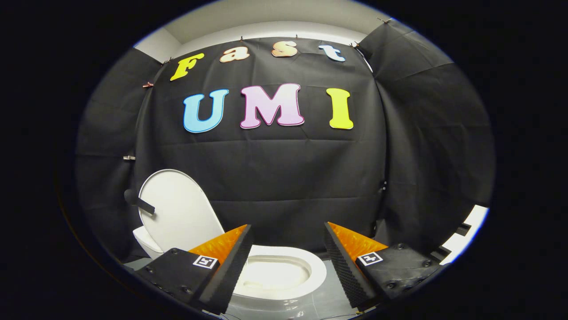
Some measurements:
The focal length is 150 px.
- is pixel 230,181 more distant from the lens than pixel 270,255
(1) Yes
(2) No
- (1) Yes
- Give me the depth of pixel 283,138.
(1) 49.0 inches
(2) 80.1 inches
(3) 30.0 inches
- (3) 30.0 inches
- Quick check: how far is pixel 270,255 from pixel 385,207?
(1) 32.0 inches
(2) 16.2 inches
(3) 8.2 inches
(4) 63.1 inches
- (1) 32.0 inches
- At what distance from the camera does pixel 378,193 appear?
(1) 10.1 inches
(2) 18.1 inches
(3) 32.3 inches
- (3) 32.3 inches
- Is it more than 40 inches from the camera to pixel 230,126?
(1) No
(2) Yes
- (1) No
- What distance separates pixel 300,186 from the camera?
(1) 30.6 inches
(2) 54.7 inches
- (1) 30.6 inches
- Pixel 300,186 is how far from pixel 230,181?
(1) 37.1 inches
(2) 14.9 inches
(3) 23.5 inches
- (2) 14.9 inches
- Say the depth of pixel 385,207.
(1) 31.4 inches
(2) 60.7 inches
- (1) 31.4 inches
